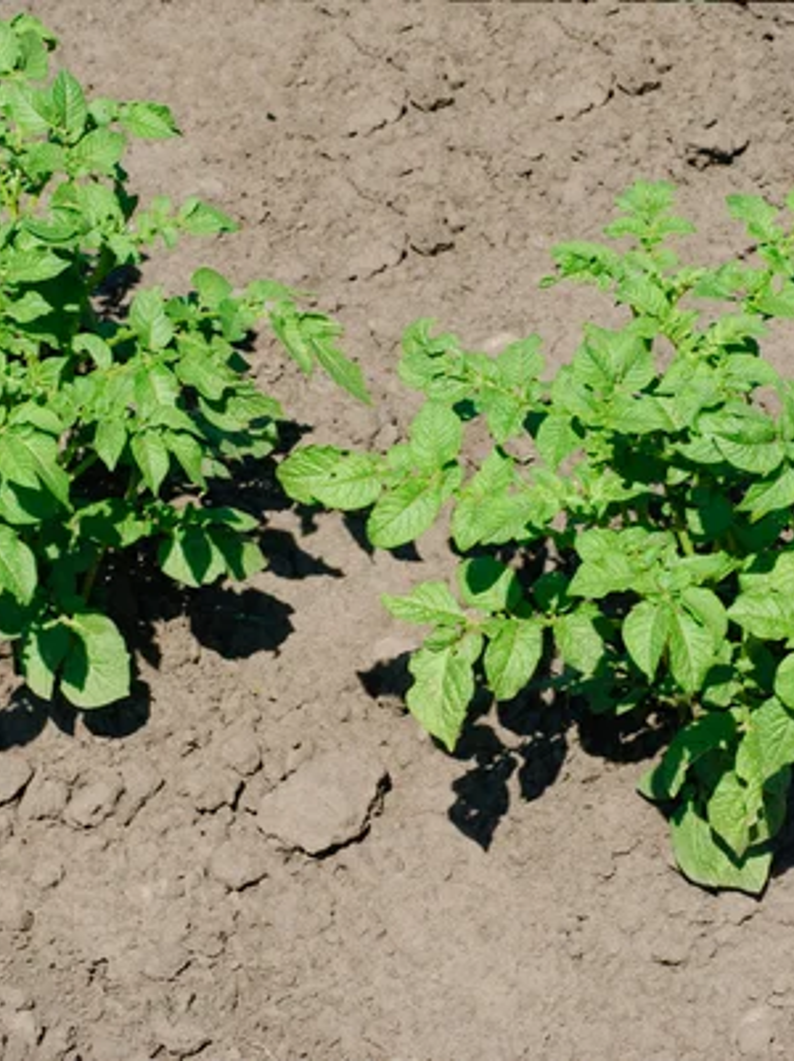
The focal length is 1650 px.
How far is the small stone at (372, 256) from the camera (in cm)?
494.1
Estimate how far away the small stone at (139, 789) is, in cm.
421.9
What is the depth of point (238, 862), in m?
4.148
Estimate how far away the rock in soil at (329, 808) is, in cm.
419.5
